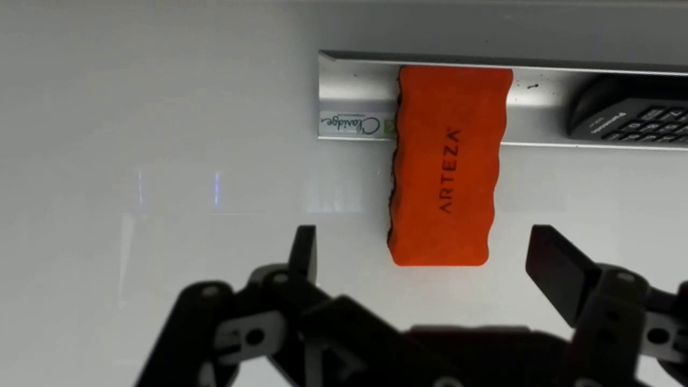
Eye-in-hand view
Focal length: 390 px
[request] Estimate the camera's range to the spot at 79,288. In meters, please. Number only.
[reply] 0.273
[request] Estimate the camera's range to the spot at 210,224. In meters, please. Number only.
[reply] 0.269
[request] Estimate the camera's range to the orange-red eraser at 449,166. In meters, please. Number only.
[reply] 0.205
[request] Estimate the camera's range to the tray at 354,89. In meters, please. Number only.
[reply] 0.236
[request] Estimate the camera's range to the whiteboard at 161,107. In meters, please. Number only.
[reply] 0.256
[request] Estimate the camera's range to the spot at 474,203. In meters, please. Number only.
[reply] 0.210
